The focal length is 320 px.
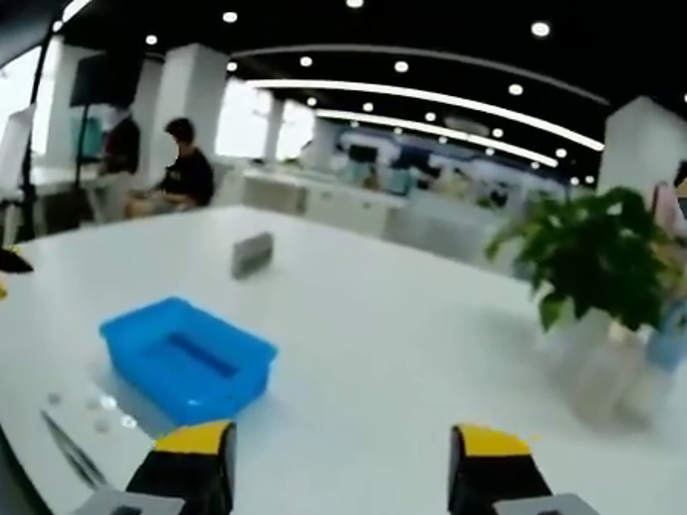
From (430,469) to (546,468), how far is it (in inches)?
5.68

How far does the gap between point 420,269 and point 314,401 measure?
63.2cm

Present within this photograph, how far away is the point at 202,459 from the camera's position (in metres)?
0.072

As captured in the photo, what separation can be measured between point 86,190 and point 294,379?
215.4 centimetres

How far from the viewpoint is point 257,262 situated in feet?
2.127

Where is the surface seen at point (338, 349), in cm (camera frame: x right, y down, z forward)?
(-0.6, 12.8, 43.9)

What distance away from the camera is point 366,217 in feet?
8.891

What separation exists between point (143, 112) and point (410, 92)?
3866 mm

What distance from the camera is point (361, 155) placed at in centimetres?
511.6

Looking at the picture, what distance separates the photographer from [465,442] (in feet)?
0.276

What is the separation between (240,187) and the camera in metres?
3.214

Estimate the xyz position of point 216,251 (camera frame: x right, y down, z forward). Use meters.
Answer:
(-0.300, -0.016, 0.727)

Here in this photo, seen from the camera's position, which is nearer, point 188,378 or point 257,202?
point 188,378

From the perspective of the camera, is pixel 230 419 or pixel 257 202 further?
pixel 257 202

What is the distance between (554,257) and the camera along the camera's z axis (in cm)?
42.7

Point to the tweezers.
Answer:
(75, 453)

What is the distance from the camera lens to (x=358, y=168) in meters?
5.170

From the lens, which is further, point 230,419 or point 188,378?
point 188,378

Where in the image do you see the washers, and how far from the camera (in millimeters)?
(97,404), 227 millimeters
